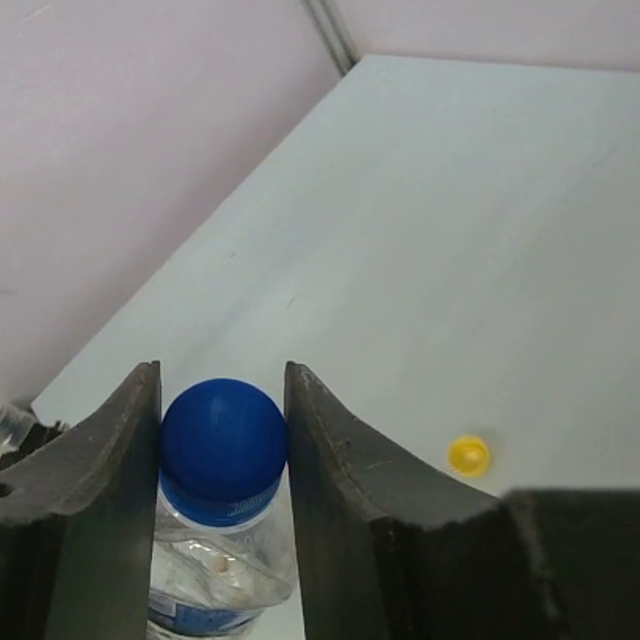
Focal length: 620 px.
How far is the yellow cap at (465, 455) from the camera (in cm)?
43.9
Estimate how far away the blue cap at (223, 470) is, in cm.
13.4
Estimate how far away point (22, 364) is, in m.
0.874
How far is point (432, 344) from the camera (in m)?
0.548
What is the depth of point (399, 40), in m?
0.845
